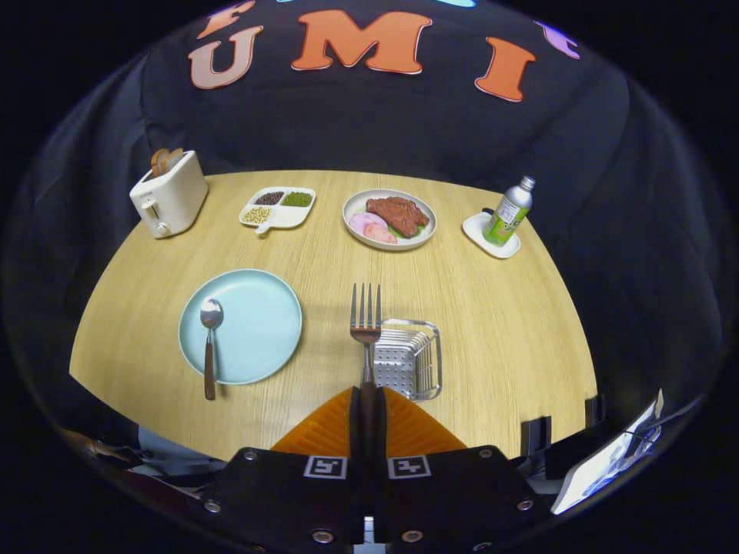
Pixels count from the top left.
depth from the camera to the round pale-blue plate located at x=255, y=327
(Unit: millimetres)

~339 millimetres.

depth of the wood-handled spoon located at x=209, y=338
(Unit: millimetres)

~298 millimetres.

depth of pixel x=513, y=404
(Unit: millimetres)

~288 millimetres.

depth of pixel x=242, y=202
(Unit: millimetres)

~552 millimetres.

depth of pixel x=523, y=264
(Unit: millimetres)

~488 millimetres.

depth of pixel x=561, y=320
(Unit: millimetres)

~396 millimetres.

